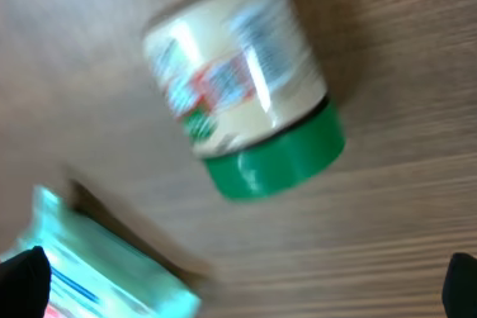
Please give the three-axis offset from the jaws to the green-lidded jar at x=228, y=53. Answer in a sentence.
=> In gripper coordinates, the offset from the fingertips to the green-lidded jar is 7mm left, 29mm up and 80mm forward.
